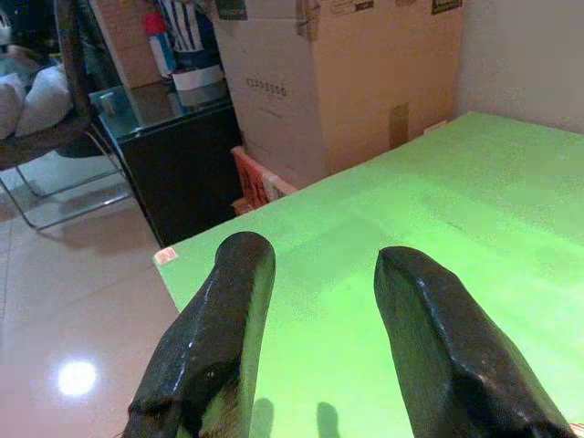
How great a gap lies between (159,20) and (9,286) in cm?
106.8

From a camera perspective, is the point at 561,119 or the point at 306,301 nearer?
the point at 306,301

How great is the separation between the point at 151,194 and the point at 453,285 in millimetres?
927

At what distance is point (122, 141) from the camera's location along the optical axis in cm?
83.3

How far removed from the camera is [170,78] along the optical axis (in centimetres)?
113.1

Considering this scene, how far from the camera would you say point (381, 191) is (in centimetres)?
51.9

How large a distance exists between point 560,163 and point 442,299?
22.30 inches

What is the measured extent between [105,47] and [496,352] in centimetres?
139.5

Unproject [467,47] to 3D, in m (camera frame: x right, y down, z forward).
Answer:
(0.310, -0.311, 0.664)

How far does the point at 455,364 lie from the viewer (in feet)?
0.20

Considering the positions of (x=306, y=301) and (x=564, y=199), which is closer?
(x=306, y=301)

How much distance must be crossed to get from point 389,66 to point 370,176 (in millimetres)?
190

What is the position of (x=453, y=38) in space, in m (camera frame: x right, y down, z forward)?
(0.276, -0.319, 0.647)

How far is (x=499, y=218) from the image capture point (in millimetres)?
437

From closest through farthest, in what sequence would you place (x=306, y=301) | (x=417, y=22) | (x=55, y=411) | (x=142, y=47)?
(x=306, y=301) < (x=417, y=22) < (x=55, y=411) < (x=142, y=47)

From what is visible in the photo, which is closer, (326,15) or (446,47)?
(326,15)

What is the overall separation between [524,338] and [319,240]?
227mm

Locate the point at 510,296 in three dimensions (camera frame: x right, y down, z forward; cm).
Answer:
(20.0, 7.1, 34.4)

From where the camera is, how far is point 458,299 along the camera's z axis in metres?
0.07

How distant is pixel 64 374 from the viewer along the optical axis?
995mm

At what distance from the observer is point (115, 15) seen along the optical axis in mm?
1037

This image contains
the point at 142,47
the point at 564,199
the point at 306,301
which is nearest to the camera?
the point at 306,301

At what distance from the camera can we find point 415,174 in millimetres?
543
